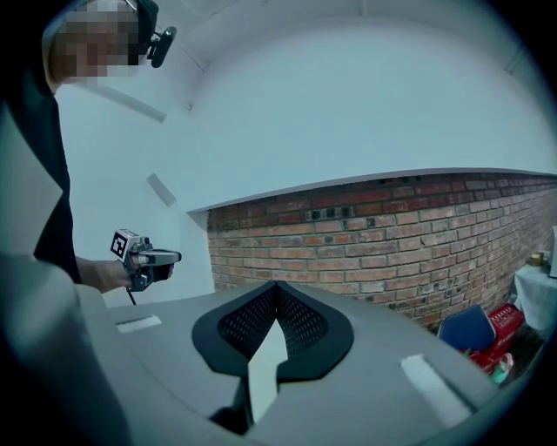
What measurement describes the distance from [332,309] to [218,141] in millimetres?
842

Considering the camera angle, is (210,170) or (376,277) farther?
(210,170)

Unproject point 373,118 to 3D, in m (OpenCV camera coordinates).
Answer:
(0.362, -0.384, 0.358)

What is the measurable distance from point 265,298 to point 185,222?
0.871 metres

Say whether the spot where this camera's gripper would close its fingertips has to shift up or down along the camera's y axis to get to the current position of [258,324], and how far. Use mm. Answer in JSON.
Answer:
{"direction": "down", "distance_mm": 22}

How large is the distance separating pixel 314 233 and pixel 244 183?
394 millimetres

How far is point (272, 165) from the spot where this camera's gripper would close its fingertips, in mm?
486

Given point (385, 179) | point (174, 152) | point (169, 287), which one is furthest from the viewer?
point (174, 152)

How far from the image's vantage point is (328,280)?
1.833 feet

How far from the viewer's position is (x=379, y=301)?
46.1 cm

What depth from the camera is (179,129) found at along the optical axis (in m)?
0.679

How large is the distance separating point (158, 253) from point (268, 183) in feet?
1.416

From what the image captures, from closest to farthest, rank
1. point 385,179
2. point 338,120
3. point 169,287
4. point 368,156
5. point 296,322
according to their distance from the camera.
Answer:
1. point 296,322
2. point 368,156
3. point 338,120
4. point 385,179
5. point 169,287

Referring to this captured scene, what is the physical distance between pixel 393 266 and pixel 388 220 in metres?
0.204

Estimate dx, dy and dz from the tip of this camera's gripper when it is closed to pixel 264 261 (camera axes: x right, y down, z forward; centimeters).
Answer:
(-7.1, 17.4, 58.0)

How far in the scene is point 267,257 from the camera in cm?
68.0

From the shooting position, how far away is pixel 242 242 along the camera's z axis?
2.439 feet

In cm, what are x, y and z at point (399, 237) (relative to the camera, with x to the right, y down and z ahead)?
(52.7, 7.6, 44.7)

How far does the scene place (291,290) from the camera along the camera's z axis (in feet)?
0.289

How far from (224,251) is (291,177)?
62.1 centimetres

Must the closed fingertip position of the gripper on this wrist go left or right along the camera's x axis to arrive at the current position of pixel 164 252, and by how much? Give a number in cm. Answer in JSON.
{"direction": "left", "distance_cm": 27.3}

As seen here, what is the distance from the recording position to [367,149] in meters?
0.376

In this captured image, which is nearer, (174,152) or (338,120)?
(338,120)

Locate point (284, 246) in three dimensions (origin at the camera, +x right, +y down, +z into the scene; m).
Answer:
(0.028, 0.136, 0.647)

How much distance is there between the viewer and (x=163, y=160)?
1.949 feet

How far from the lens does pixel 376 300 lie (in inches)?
18.36

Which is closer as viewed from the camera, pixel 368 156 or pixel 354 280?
pixel 368 156
